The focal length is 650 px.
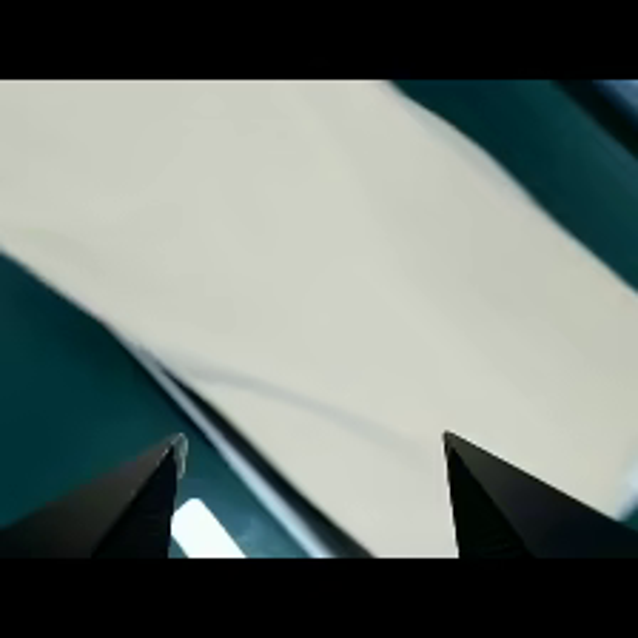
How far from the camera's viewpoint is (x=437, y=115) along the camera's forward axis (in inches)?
15.67

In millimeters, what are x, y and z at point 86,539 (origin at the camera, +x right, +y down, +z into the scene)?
(-32, 31, 109)

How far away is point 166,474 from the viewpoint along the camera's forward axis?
0.150m

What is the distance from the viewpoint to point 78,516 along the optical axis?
0.378 feet

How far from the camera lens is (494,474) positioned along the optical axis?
14.5 centimetres

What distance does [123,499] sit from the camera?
0.409 feet

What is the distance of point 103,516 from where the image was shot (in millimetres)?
117

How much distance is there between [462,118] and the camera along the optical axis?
0.394 meters

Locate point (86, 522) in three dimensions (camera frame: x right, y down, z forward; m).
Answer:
(-0.033, 0.029, 0.114)

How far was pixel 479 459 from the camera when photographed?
154mm

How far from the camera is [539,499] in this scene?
0.131 metres

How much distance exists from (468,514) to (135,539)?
81 millimetres

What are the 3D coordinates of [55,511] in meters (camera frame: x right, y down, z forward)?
(-0.040, 0.028, 0.118)
